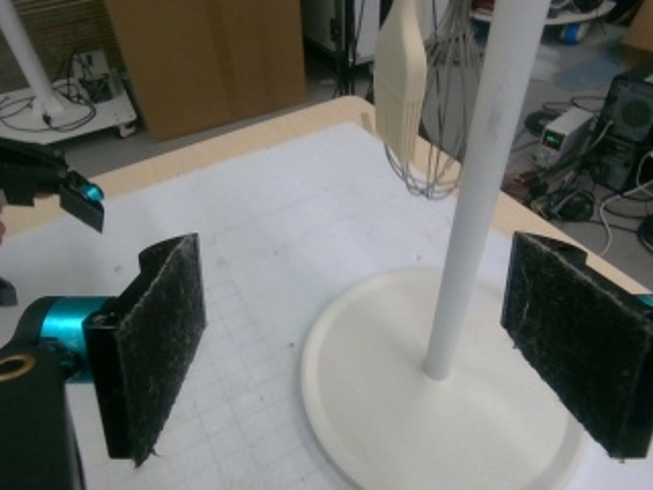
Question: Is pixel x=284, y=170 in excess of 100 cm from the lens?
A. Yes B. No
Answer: B

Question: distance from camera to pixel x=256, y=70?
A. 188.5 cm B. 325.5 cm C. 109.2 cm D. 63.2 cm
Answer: A

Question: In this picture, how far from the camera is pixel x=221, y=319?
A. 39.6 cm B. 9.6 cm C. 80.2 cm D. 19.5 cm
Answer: A

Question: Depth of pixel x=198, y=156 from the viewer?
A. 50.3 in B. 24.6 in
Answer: B

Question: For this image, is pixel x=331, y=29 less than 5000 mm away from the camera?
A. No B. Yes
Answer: B

